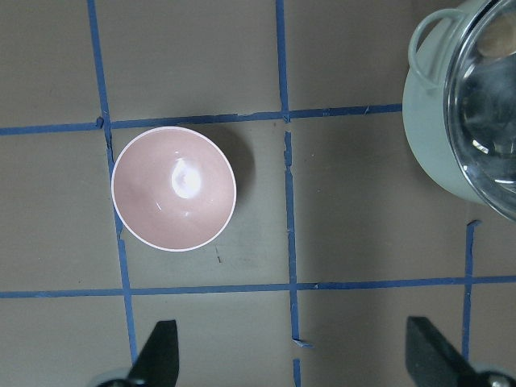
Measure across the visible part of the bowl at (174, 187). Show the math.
True size ≈ 15.1 cm
Edge pixels: (173, 126), (173, 251)
Size in pixels = 251 − 126 = 125 px
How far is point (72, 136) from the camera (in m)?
0.505
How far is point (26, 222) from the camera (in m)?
0.531
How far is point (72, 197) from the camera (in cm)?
52.1
